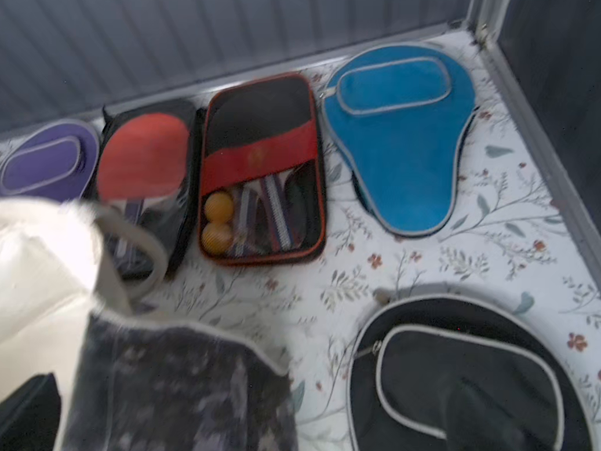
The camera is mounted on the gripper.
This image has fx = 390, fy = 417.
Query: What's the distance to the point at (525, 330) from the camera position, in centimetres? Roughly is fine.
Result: about 41 centimetres
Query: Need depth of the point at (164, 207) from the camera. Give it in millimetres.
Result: about 528 millimetres
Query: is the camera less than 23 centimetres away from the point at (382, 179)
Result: nope
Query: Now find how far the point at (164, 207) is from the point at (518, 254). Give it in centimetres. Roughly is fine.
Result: about 43 centimetres
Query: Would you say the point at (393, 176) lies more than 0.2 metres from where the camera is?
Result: yep
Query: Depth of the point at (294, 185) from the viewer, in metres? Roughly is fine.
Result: about 0.50 metres
